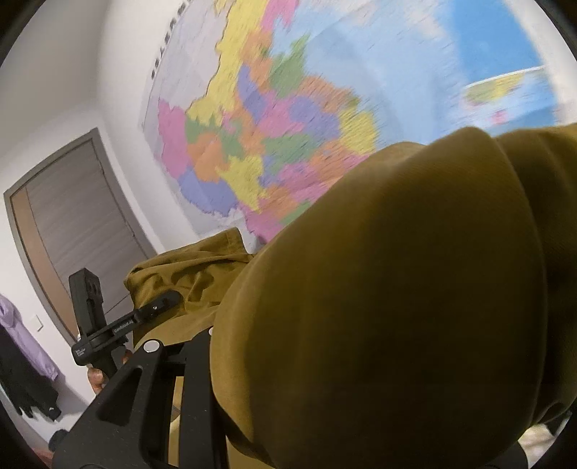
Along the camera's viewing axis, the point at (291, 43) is 18 centimeters out.
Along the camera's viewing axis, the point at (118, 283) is 113 centimeters out.
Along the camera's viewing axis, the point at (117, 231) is 116 centimeters out.
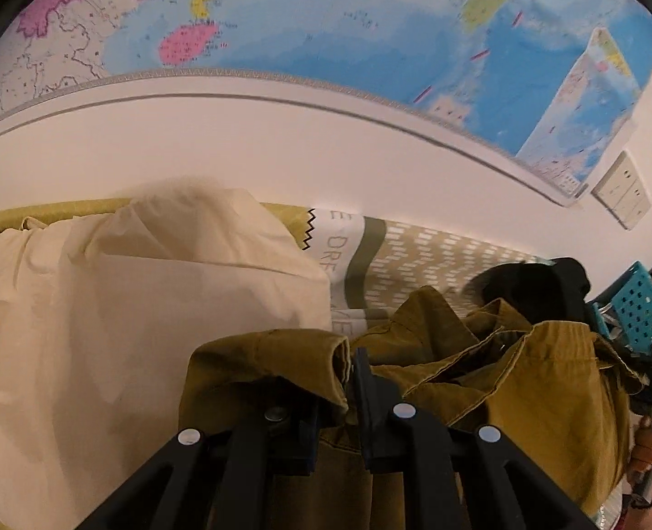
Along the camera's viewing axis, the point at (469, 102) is 17 centimeters out.
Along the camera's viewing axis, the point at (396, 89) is 16 centimeters out.
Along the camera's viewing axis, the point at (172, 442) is 6 centimeters out.
